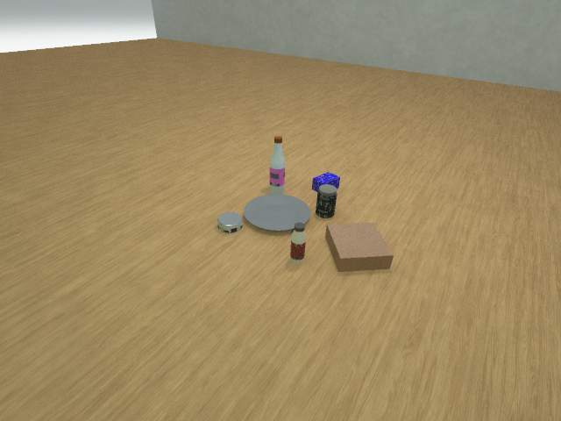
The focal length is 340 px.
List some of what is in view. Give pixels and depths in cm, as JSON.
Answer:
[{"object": "jar", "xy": [326, 201], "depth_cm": 117.8}, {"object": "bottle", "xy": [277, 168], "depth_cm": 129.0}, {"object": "box", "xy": [358, 247], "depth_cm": 100.3}]

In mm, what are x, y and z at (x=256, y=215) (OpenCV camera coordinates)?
(-87, 17, 1217)

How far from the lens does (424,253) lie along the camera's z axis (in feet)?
3.520

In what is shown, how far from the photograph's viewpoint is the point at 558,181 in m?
1.542

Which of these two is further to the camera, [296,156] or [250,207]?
[296,156]

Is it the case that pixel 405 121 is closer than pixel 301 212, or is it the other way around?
pixel 301 212

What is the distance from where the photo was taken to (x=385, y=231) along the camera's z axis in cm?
117.0

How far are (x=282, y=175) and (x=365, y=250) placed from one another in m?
0.476

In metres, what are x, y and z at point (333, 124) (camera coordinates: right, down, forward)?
(0.335, -0.545, 2.119)

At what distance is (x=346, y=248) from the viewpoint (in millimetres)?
998

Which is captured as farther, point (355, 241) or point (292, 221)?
point (292, 221)

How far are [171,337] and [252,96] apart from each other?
2.165 m

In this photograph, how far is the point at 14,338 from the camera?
0.772 m

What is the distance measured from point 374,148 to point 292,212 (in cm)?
79.9

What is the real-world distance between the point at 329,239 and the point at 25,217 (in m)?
1.048

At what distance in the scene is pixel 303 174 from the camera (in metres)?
1.512

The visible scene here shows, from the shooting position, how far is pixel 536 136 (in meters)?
2.046

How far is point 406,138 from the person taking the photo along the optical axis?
1.949 meters
